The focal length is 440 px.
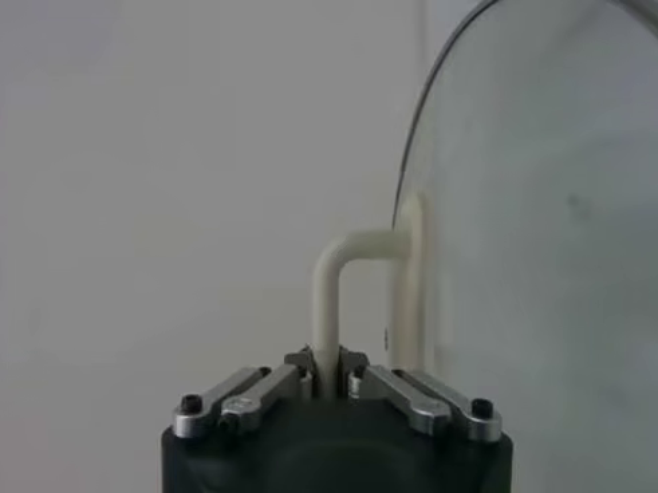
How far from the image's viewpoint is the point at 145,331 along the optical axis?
20.29 inches

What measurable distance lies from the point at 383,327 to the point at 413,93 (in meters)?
0.286

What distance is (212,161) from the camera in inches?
20.02

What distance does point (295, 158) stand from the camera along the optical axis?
20.54 inches

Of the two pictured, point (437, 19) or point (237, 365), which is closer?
point (437, 19)

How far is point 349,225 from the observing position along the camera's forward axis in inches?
21.18

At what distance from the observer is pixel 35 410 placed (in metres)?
0.506

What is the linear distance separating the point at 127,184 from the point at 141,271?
102 mm

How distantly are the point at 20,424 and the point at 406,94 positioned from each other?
1.995 feet

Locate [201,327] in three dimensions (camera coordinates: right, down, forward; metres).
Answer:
(-0.154, 0.098, 0.524)

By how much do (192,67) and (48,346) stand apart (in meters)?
0.367

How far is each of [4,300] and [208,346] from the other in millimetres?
241

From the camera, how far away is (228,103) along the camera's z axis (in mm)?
506

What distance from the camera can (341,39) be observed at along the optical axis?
0.517 m

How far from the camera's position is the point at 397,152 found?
0.538m

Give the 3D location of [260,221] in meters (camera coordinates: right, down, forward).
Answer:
(-0.082, -0.029, 0.522)

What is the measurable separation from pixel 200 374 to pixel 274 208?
0.221 metres

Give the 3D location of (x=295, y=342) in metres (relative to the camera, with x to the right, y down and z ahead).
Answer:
(-0.042, 0.118, 0.542)

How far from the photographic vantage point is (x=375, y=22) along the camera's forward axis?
0.520 meters
